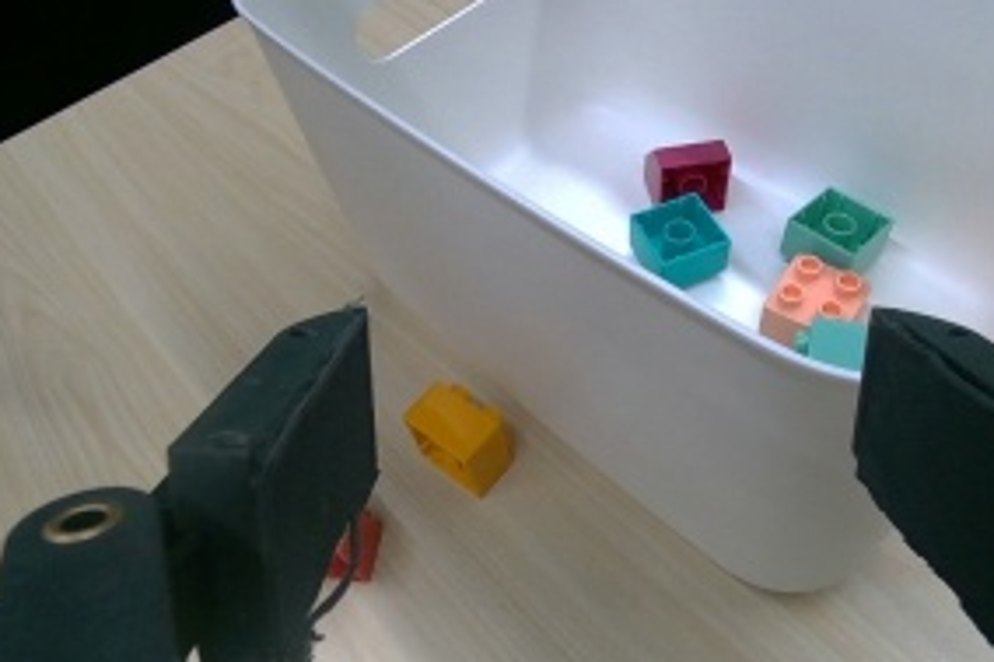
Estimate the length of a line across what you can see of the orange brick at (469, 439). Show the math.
Physical size ~ 4.2 cm
Edge pixels: (419, 399), (507, 469)
Size in the image = sqrt((507 - 419)**2 + (469 - 399)**2) = 112 px
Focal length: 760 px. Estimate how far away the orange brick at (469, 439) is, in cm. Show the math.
Depth = focal length * physical size / size in the image = 760 * 4.2 / 112 = 28.5 cm
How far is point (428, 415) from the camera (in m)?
0.273
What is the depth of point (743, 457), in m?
0.178
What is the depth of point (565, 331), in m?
0.203
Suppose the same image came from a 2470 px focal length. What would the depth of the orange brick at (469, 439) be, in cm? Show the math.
Depth = focal length * physical size / size in the image = 2470 * 4.2 / 112 = 92.6 cm
